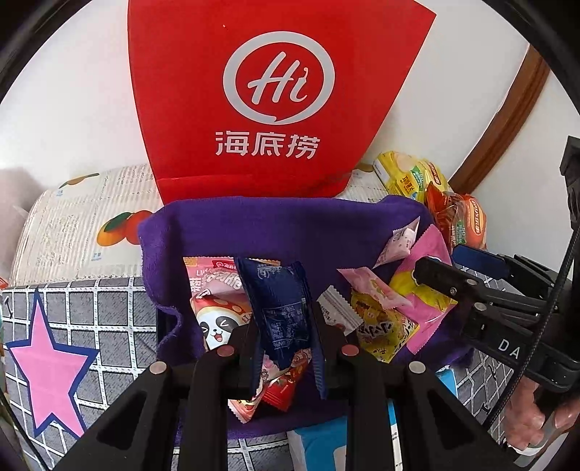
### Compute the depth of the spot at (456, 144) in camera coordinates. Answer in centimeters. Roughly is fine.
Approx. 37cm.

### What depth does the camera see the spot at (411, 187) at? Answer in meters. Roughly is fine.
Approx. 0.29m.

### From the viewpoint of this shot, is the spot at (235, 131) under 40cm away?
Yes.

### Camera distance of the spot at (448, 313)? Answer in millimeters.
Approx. 218mm.

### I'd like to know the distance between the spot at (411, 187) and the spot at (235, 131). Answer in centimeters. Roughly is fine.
Approx. 27cm.

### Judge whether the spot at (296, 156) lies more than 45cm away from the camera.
No.

